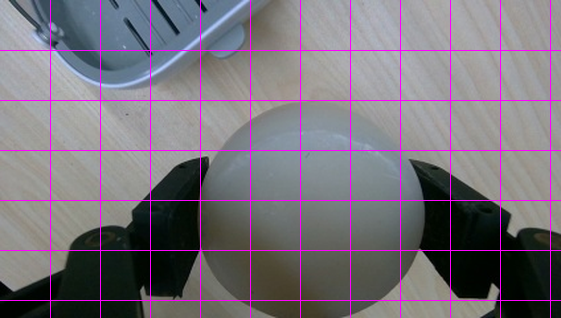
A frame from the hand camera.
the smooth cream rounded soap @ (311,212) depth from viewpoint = 7.4cm
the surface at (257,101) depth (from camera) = 18.2cm
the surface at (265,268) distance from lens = 7.9cm
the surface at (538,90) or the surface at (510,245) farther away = the surface at (538,90)
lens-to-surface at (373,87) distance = 18.4cm
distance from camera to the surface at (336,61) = 17.9cm
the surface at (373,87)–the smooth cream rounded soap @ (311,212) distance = 13.5cm
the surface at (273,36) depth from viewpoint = 17.3cm
